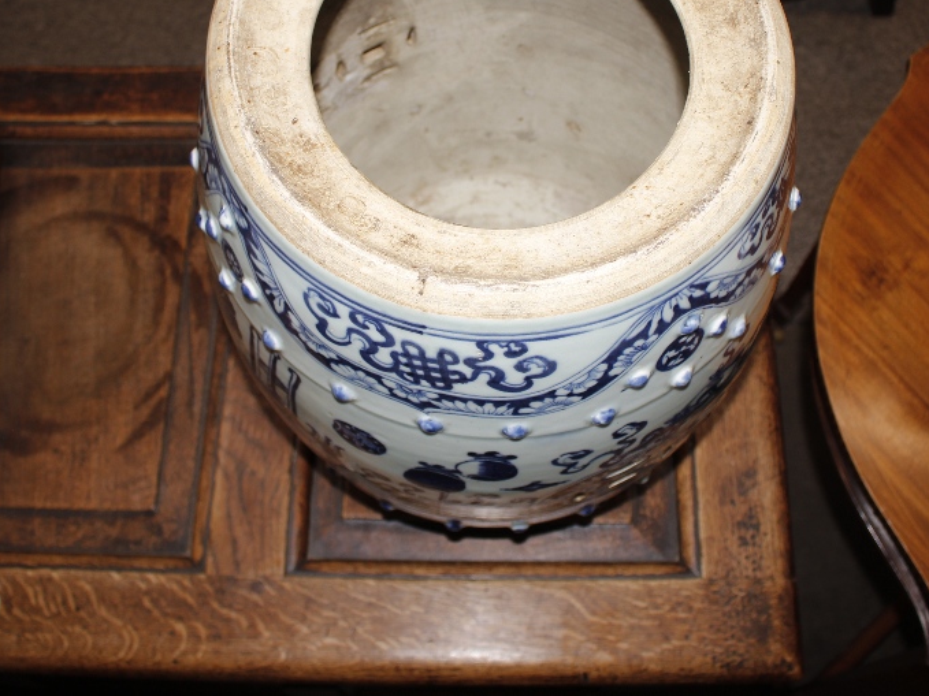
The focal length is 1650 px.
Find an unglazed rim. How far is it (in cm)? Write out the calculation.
Pixel: (469, 256)
Edges: (211, 51), (790, 100)
Apparent size = sqrt((790 - 211)^2 + (100 - 51)^2) = 581 px
Actual size ≈ 30.0 cm
Depth = focal length * actual size / apparent size = 1650 * 30.0 / 581 = 85.2 cm
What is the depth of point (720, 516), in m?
1.13
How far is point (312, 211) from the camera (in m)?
0.81
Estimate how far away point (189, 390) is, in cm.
117.7
